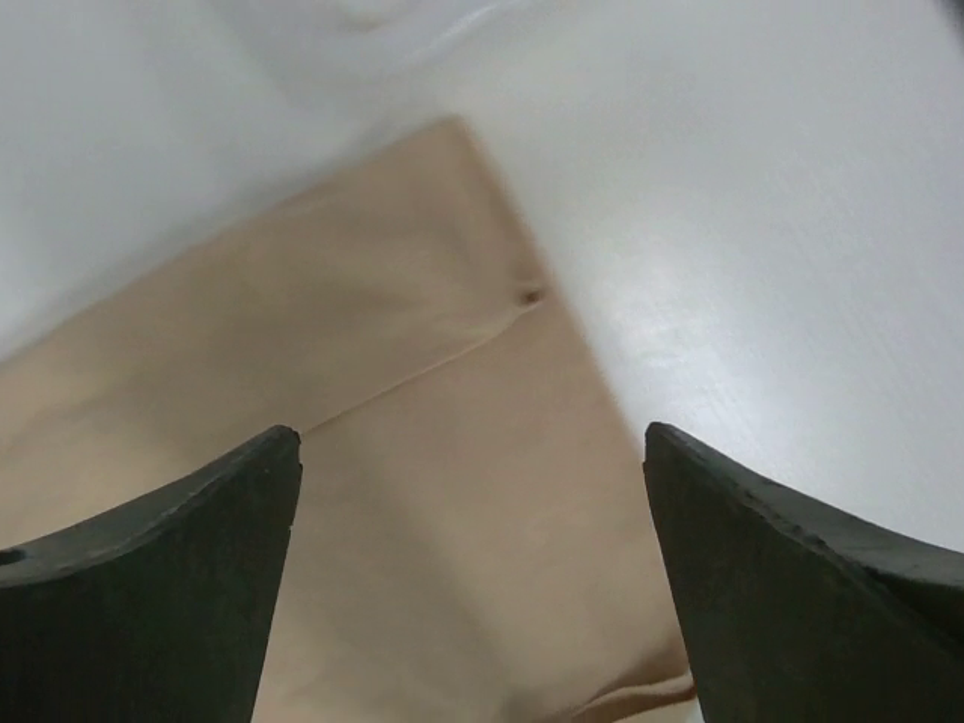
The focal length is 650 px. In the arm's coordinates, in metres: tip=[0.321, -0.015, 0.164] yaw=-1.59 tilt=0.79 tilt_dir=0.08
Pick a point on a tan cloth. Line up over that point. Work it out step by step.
Tan cloth: pixel (363, 324)
Spot straight below the gripper: (503, 368)
Gap right in the image ≈ -0.065 m
Gap up in the image ≈ 0.020 m
Image right, in the arm's axes = (cos(yaw), sin(yaw)) = (cos(-1.59), sin(-1.59)) = (-0.019, -1.000)
Image up, in the arm's axes = (-sin(yaw), cos(yaw)) = (1.000, -0.019)
Move = gap right * image right + gap up * image up = -0.065 * (-0.019, -1.000) + 0.020 * (1.000, -0.019) = (0.021, 0.065) m
Goal = tip + move = (0.321, -0.015) + (0.021, 0.065) = (0.342, 0.050) m
Length of the move = sqrt(0.021^2 + 0.065^2) = 0.068 m
Already lined up (within 0.02 m)? 0.068 >= 0.02, so no
